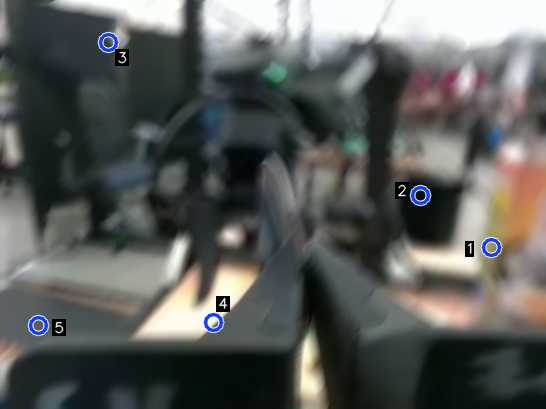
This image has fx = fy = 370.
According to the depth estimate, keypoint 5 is one hundred ninety-eight centimetres from the camera.
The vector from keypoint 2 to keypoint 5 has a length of two hundred sixty centimetres.
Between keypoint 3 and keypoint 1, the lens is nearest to keypoint 1.
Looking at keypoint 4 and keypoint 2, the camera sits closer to keypoint 4.
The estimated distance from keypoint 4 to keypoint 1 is forty-six centimetres.
